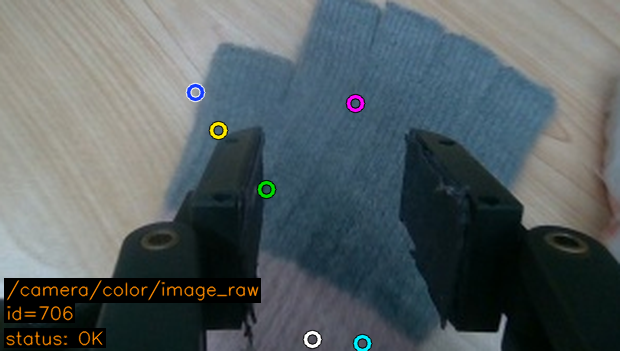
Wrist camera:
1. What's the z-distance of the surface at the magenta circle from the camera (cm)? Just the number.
15.0
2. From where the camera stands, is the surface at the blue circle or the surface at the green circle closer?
surface at the green circle
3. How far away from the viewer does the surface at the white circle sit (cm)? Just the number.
13.7
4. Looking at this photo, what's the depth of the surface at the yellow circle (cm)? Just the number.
14.9
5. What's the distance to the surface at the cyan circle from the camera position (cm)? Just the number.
13.8
